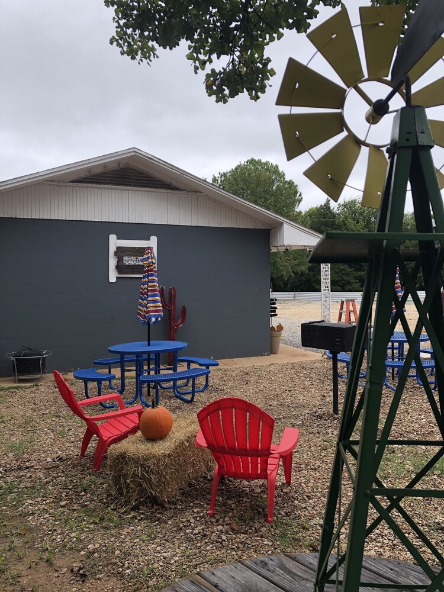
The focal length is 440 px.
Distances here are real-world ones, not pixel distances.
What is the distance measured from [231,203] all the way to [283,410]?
5326mm

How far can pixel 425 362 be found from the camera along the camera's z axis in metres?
6.94

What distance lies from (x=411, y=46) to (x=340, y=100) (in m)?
0.46

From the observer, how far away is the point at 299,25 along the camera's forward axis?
3594 mm

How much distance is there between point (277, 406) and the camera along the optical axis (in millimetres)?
6520

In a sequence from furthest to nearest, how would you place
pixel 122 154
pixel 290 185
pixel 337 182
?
pixel 290 185 > pixel 122 154 > pixel 337 182

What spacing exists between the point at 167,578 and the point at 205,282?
777 cm

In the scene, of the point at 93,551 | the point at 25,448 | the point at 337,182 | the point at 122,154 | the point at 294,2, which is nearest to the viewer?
the point at 337,182

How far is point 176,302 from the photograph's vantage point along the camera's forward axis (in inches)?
386

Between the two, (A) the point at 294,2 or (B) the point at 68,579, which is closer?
(B) the point at 68,579

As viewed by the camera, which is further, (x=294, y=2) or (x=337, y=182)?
(x=294, y=2)

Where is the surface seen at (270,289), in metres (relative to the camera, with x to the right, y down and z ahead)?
(1.25, -0.16, 11.37)

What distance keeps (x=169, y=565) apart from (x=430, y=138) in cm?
267

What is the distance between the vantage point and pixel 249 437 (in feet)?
10.9

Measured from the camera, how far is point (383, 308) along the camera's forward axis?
1514mm

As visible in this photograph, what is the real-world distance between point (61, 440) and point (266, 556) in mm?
3278

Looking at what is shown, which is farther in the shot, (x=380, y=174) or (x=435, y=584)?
(x=380, y=174)

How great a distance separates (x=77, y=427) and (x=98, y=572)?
3128mm

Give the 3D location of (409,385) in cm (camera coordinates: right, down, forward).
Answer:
(316, 151, 749)

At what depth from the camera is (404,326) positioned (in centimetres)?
180

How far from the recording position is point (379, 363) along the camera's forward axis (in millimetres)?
1489

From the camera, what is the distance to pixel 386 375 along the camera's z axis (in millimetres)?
7934

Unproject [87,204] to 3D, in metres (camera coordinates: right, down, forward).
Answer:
(-2.73, -1.86, 9.05)
